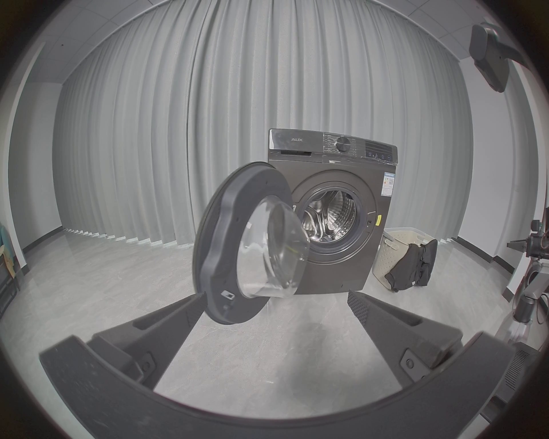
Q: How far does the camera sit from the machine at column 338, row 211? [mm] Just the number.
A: 898
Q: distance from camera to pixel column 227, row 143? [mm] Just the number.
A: 1034
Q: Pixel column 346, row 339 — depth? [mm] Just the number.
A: 518
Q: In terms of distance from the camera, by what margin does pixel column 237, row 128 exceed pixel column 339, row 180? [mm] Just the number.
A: 361
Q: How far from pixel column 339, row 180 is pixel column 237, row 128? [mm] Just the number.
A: 807
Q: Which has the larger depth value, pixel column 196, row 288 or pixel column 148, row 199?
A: pixel column 148, row 199
